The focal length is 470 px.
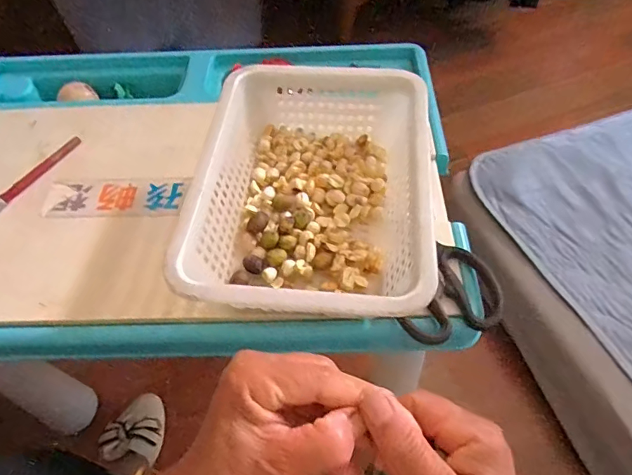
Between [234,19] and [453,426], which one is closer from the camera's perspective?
[453,426]

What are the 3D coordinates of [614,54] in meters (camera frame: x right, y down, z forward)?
(0.780, -0.478, 1.223)

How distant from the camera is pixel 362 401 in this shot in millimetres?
235

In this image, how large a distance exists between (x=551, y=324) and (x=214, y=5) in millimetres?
1034

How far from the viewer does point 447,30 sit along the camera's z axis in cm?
122.6

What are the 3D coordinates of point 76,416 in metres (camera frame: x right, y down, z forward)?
(-0.478, 0.357, 0.934)

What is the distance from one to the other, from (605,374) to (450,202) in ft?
1.25

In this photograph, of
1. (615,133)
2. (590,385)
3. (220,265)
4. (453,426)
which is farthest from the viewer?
(615,133)

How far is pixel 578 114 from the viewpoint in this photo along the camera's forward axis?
1229 millimetres

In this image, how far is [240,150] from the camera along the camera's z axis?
0.46 meters

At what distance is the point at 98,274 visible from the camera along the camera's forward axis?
1.440 feet

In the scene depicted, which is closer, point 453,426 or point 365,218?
point 453,426

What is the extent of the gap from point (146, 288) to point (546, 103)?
1193 millimetres

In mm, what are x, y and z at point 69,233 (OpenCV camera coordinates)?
(-247, -4, 468)

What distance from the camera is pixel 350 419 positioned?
23.3cm

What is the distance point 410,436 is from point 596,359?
0.60 meters

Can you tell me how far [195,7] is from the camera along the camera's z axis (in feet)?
3.74

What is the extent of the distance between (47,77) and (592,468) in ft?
3.08

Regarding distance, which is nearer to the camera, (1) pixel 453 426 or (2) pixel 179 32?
(1) pixel 453 426

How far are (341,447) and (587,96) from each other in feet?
4.34

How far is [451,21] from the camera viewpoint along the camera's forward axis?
1.22m

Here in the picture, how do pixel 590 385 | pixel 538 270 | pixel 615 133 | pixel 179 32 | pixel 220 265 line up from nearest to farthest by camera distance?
pixel 220 265 → pixel 590 385 → pixel 538 270 → pixel 615 133 → pixel 179 32

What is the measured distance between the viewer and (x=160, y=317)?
16.33 inches
